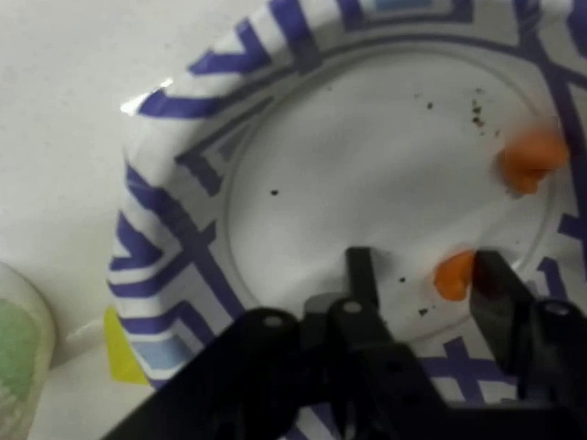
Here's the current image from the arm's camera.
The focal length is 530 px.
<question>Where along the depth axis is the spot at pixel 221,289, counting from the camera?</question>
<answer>6.1 inches.</answer>
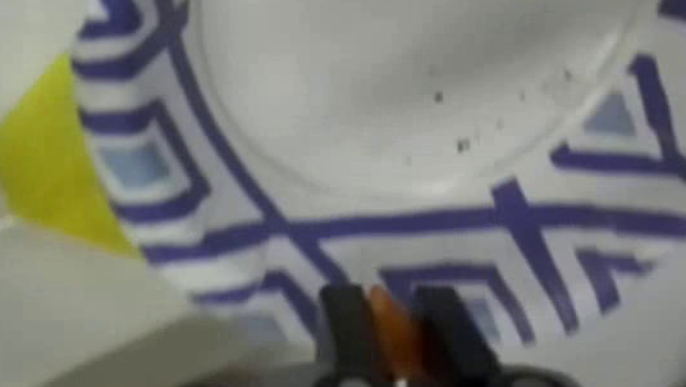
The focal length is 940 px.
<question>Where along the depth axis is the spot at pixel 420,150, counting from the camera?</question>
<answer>9.0 inches.</answer>
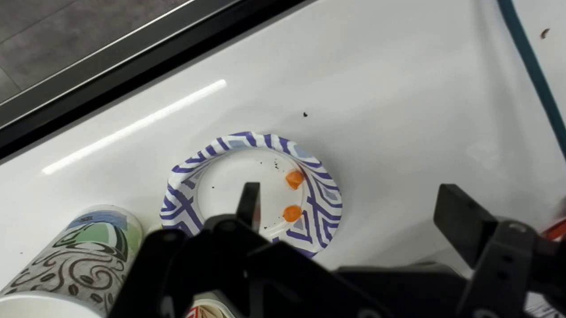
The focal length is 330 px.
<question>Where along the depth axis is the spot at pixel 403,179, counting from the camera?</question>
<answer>12.7 inches.</answer>
